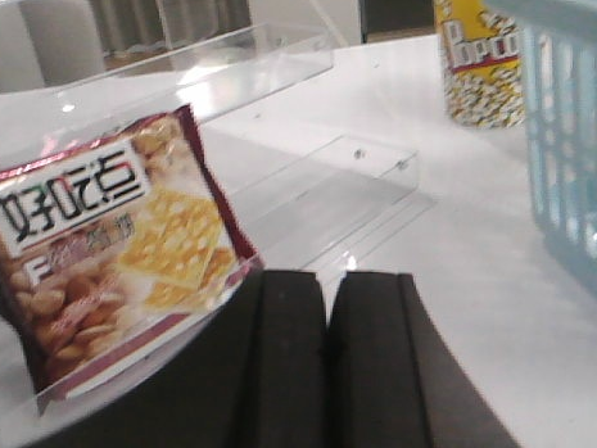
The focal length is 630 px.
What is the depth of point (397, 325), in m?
0.096
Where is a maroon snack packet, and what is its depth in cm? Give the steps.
Position in the image: (108, 243)
Endpoints: (60, 151), (157, 345)
Span in pixels = sqrt((157 - 60)^2 + (345 - 151)^2) = 217 px
Real span ≈ 11.9 cm
Depth = focal length * real span / span in pixels = 630 * 11.9 / 217 = 34.5 cm
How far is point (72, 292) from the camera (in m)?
0.323
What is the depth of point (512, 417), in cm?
30.8
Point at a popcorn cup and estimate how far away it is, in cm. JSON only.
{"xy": [476, 37], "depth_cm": 57.2}
